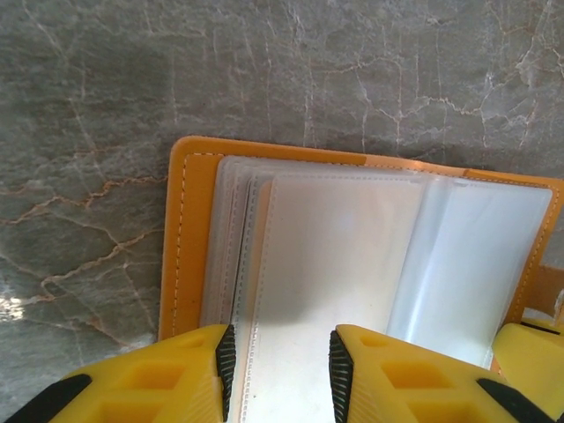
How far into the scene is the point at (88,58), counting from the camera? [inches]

2.9 inches.

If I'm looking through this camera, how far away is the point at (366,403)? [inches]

2.4 inches.

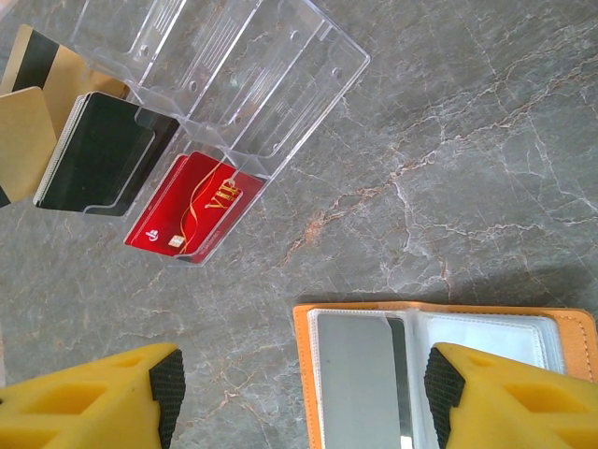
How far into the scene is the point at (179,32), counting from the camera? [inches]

11.6 inches.

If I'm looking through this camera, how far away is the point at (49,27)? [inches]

16.5 inches.

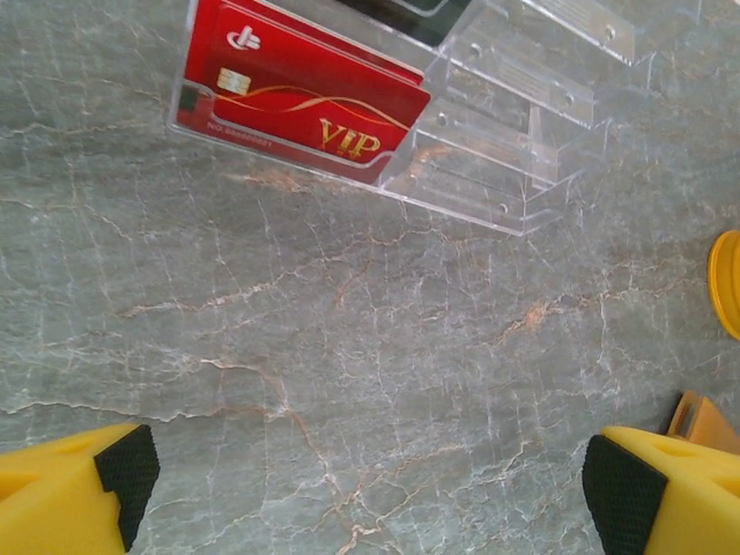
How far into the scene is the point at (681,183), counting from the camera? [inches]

13.9 inches.

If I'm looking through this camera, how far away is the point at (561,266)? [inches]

11.1 inches.

